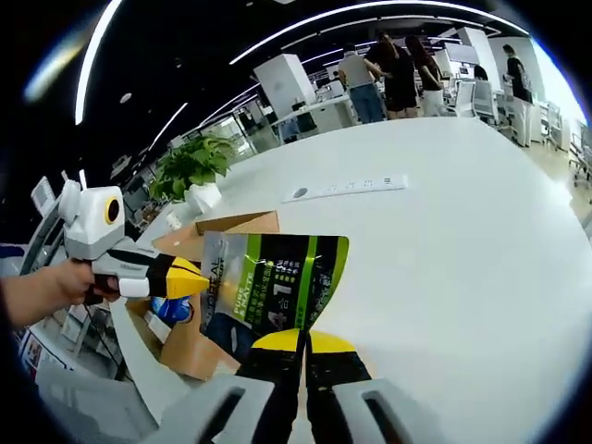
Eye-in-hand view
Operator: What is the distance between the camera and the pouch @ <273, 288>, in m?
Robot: 0.136 metres
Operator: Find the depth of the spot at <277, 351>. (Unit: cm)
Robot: 7.8 centimetres
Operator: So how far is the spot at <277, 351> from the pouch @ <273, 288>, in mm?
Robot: 60 millimetres
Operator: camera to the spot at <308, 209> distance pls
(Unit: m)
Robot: 0.408 metres
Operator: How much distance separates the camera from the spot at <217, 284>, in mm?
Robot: 170 millimetres
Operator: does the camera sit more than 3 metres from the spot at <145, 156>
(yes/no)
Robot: yes
